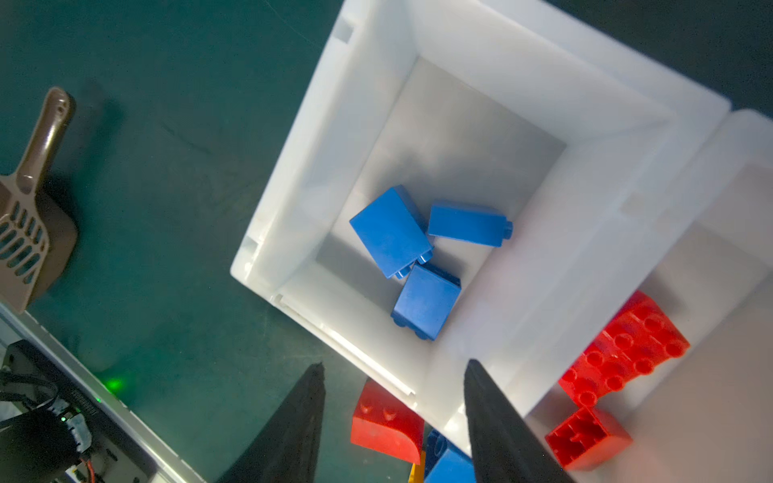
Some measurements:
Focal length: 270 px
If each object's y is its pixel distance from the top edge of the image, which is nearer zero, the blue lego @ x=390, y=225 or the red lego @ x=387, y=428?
the blue lego
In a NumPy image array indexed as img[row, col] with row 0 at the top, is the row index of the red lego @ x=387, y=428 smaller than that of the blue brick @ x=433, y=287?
no
